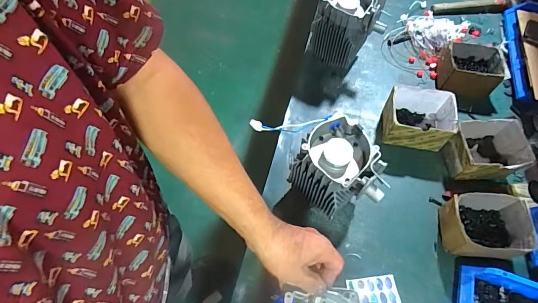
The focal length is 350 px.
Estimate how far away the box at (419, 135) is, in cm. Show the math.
Edge pixels: (379, 118), (458, 118)
True span ≈ 18.4 cm
Span in pixels = 458 - 379 = 79 px
Depth = focal length · true span / span in pixels = 350 · 18.4 / 79 = 81.5 cm
